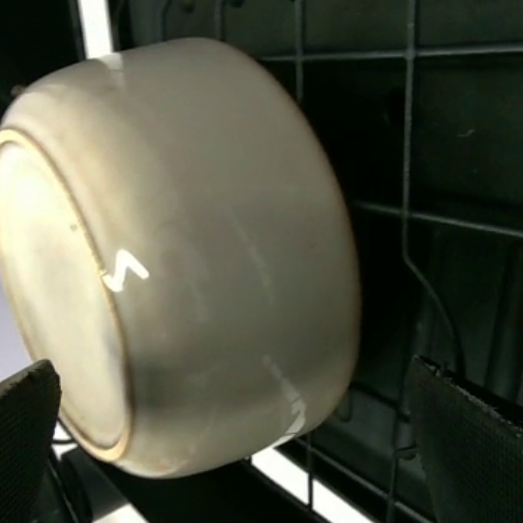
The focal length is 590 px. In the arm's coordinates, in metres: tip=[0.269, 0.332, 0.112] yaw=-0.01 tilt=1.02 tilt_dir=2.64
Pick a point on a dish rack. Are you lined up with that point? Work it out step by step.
Dish rack: at (495, 82)
Spot straight below the gripper: (233, 362)
Offset right in the picture ~ 0.012 m
Offset up in the picture ~ 0.064 m
Picture right, in the arm's axes = (cos(yaw), sin(yaw)) = (cos(-0.01), sin(-0.01)) = (1.000, -0.010)
Picture up, in the arm's axes = (-sin(yaw), cos(yaw)) = (0.010, 1.000)
Move = offset right * picture right + offset up * picture up = 0.012 * (1.000, -0.010) + 0.064 * (0.010, 1.000) = (0.013, 0.064) m
Target = tip + move = (0.269, 0.332) + (0.013, 0.064) = (0.282, 0.396) m
Length of the move = sqrt(0.013**2 + 0.064**2) = 0.065 m
Lined up (within 0.02 m)? 0.065 >= 0.02, so no
